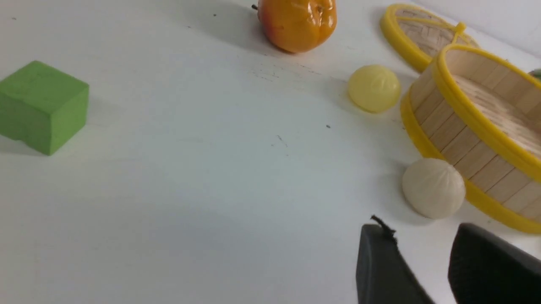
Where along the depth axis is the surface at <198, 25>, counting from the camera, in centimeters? 38.5 centimeters.
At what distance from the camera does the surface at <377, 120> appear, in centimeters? 40.0 centimeters.
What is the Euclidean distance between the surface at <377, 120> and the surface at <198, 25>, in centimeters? 20.8 centimeters.
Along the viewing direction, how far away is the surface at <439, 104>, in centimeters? 37.6 centimeters.
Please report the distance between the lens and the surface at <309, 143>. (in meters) 0.327 meters.
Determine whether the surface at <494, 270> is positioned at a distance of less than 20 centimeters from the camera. Yes.
